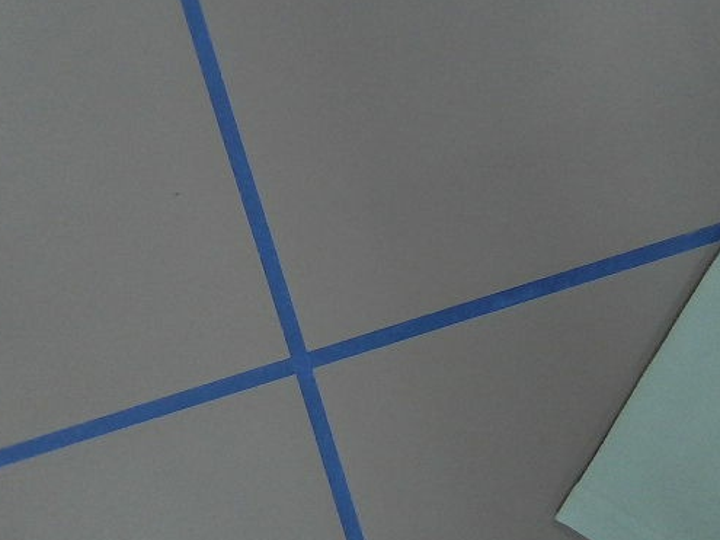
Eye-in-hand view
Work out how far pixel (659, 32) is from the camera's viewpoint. 15.3 in
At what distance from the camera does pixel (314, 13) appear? 15.1 in
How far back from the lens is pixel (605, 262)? 15.4 in
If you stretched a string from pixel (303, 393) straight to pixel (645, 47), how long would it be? 11.0 in
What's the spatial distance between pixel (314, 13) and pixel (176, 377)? 8.8 in
